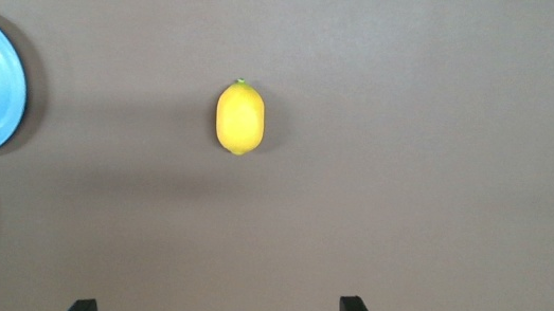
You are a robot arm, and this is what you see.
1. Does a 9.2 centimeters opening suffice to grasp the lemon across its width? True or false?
true
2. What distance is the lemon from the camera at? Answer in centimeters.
48.2 centimeters
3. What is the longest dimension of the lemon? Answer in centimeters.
9.5 centimeters
